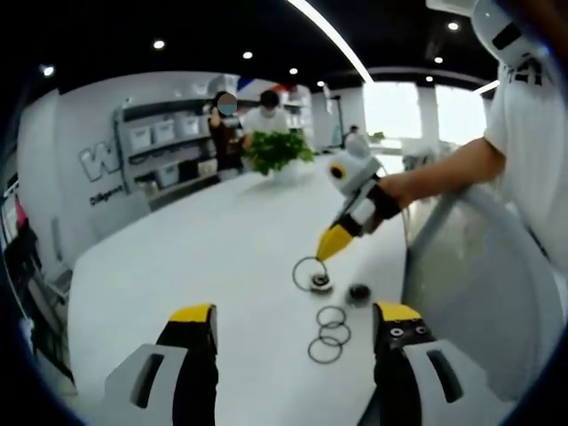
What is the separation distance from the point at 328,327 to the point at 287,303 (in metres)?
0.081

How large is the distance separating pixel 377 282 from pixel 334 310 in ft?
0.321

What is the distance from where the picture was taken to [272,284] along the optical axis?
0.332 m

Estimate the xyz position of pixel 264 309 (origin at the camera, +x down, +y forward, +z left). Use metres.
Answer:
(0.148, 0.280, 0.043)

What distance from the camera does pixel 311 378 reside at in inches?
6.50

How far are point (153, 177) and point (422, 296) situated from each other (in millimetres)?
2814

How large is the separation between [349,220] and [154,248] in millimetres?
594

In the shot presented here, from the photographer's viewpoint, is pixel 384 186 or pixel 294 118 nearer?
pixel 384 186

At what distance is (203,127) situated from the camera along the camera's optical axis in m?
2.045

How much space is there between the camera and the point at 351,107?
435.8 cm

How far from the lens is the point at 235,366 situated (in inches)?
7.26

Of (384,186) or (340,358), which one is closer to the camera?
(340,358)

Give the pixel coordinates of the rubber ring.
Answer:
(309,273)

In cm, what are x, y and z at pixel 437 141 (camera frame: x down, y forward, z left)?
(-194.3, 340.3, -371.3)

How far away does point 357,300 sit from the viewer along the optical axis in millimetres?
252

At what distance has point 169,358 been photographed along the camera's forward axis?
48 millimetres

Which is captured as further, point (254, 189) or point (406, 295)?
point (254, 189)

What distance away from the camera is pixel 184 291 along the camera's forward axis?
12.76 inches
